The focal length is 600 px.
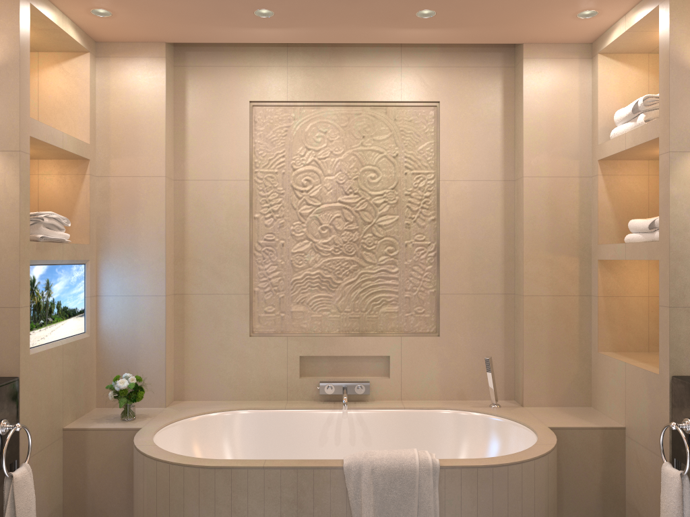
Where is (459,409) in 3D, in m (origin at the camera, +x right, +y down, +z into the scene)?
(0.61, 0.81, 3.18)

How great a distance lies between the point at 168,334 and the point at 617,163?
2563 mm

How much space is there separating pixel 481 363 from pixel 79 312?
2167mm

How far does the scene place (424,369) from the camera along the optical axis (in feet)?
11.0

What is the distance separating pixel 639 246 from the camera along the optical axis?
270cm

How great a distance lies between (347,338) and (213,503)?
1.28m

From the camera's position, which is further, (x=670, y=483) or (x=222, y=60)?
(x=222, y=60)

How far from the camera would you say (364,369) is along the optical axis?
11.2 feet

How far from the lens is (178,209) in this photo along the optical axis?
3.35 meters

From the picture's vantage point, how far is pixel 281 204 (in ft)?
11.1

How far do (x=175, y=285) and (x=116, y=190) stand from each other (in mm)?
606

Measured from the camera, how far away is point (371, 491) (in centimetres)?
224

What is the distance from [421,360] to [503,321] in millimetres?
510

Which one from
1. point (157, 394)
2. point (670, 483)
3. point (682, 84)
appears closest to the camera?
point (670, 483)

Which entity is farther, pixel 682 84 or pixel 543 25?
pixel 543 25

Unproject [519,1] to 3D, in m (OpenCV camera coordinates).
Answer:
(0.79, -1.16, 2.70)

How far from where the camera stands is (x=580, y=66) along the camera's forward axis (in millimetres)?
3217

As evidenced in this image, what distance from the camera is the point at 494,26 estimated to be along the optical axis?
2.99 m

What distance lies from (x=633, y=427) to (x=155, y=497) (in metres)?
2.13

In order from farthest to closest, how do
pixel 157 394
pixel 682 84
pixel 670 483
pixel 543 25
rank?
pixel 157 394
pixel 543 25
pixel 682 84
pixel 670 483

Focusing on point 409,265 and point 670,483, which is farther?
point 409,265

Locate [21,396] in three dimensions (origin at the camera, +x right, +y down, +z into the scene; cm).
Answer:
(-133, 57, 245)

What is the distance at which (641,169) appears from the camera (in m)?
3.14
